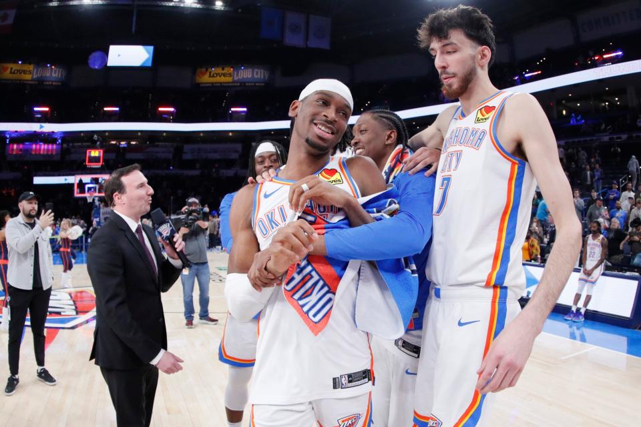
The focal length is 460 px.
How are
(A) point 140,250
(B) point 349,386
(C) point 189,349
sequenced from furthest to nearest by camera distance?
(C) point 189,349, (A) point 140,250, (B) point 349,386

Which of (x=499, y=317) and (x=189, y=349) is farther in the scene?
(x=189, y=349)

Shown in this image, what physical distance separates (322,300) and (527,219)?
78 cm

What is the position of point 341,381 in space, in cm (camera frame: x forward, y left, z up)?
(149, -7, -54)

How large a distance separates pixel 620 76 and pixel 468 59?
19770mm

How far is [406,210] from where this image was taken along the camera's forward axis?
5.06ft

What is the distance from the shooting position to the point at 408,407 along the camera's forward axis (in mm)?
1905

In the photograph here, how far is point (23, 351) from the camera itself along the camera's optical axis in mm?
5551

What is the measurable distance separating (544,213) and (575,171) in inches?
189

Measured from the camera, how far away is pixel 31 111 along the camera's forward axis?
89.0 feet

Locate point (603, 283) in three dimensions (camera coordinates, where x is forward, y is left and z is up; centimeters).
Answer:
(737, -453, -113)

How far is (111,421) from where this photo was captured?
3686 mm

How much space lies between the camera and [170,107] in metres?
28.1

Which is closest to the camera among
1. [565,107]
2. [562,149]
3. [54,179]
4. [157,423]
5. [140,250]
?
[140,250]

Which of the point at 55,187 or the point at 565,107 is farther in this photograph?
the point at 55,187

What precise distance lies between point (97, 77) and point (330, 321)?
2963 centimetres

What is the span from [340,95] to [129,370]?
200 centimetres

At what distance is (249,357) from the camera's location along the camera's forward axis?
9.86ft

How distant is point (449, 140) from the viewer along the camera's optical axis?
176 cm

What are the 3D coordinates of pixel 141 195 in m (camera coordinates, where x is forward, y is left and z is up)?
(2.96, 1.15, 0.12)

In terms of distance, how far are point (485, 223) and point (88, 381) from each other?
4478 millimetres

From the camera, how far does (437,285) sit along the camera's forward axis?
5.45 feet

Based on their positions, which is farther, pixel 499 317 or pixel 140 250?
pixel 140 250
